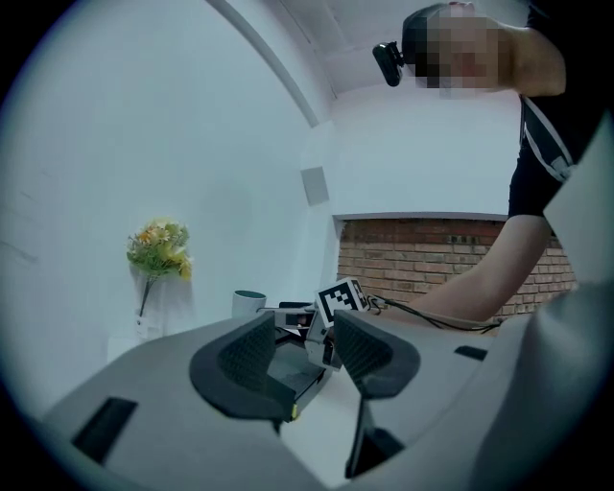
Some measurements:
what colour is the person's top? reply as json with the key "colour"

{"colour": "black"}

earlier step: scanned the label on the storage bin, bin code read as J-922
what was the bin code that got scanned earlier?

J-922

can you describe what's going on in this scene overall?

a fisheye view looks out past a gripper with dark ridged fingers in a white-walled room. there's a bunch of flowers on the left, a second device with a black and white square marker in the middle, and a person in a dark top leaning in on the right with their face blurred out. part of the back wall is brick.

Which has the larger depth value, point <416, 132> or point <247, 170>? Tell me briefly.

Point <416, 132> sits farther back.

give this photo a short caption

gripper view of a white room with flowers

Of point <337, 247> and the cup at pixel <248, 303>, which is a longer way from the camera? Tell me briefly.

Point <337, 247> lies farther out.

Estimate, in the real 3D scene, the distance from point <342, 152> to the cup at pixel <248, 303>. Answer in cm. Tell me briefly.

Approximately 113.9 cm.

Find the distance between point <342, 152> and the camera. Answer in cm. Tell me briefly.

Looks like 96.6 cm.

